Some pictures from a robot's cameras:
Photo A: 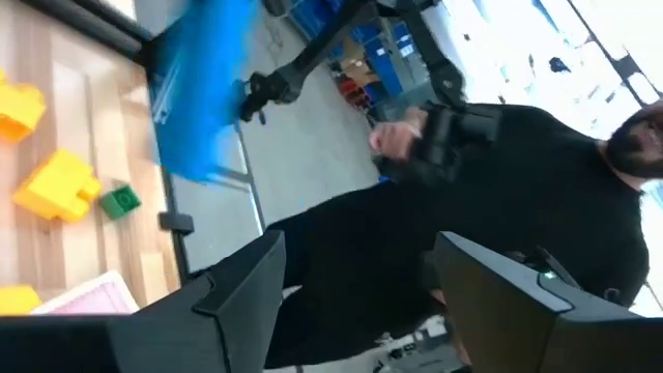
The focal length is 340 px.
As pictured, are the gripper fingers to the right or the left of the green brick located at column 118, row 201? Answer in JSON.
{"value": "right"}
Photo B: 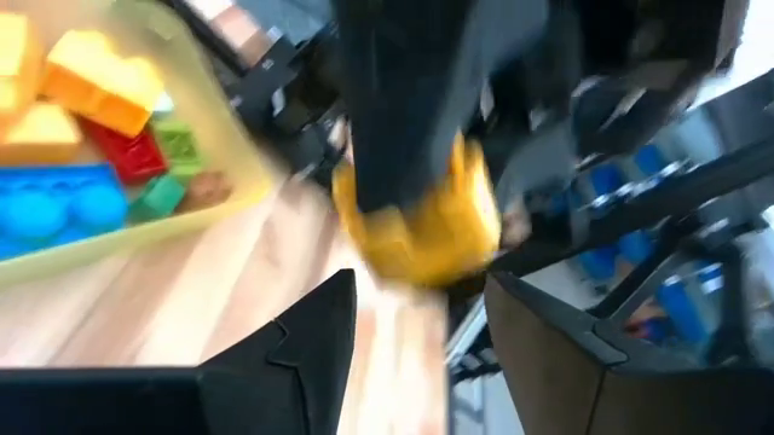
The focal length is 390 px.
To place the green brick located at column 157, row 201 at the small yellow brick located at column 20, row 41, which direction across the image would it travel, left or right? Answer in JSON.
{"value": "left"}
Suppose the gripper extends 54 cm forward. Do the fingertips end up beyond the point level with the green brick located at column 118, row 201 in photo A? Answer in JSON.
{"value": true}
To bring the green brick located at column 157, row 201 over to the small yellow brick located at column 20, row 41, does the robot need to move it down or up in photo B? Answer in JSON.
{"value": "up"}
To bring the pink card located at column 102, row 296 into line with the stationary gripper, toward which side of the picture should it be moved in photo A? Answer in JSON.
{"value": "right"}
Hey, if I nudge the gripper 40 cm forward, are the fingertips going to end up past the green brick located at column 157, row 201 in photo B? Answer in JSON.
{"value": true}
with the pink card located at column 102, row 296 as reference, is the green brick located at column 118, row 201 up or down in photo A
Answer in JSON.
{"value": "up"}
